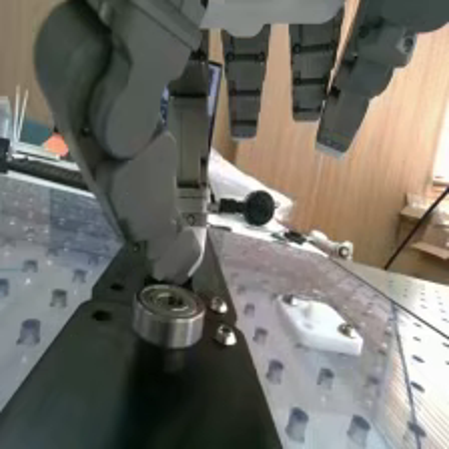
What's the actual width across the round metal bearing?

0.022 m

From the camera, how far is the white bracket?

0.152 m

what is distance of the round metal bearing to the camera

0.083 m

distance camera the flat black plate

0.073 m

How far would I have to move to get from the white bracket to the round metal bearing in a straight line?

0.102 m

